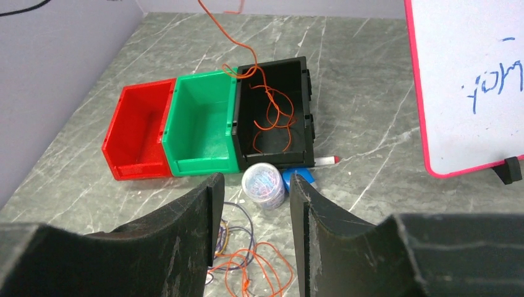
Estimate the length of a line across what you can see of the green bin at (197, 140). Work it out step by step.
Actual size ~ 18.4 cm
Edges: (197, 73), (201, 174)
Size in the image = sqrt((201 - 197)**2 + (174 - 73)**2) = 101 px
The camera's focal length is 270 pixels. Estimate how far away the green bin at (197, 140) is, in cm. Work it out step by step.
Distance from the camera = focal length * actual size / size in the image = 270 * 18.4 / 101 = 49.2 cm
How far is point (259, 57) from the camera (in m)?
0.59
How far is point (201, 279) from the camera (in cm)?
9.8
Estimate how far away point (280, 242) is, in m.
0.40
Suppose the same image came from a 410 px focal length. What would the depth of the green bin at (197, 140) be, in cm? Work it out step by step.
Distance from the camera = focal length * actual size / size in the image = 410 * 18.4 / 101 = 74.7 cm
